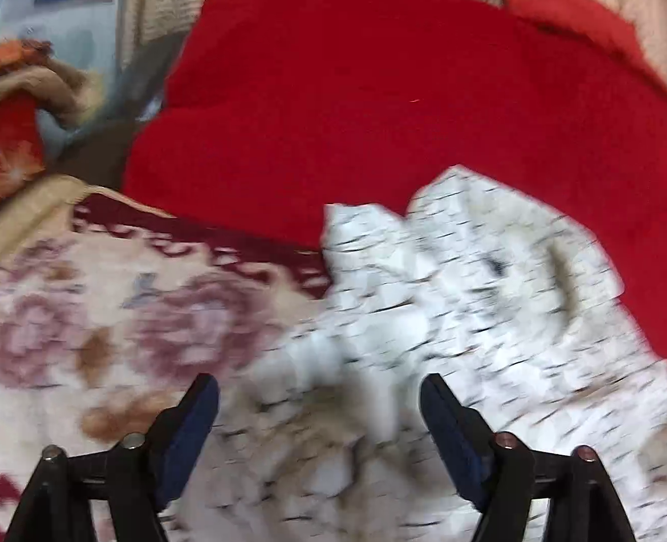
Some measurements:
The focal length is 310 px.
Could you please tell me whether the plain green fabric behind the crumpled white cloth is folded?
The plain fabric behind the white cloth is actually red, not green.
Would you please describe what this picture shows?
Two black gripper fingers are held over a crumpled white cloth with dark line markings, which lies on a floral cover next to a large red fabric item.
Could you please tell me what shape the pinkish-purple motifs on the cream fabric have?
Flower-shaped
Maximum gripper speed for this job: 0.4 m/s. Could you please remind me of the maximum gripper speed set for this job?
0.4 m/s
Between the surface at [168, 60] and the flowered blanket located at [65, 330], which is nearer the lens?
flowered blanket located at [65, 330]
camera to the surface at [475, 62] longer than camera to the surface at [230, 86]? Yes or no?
no
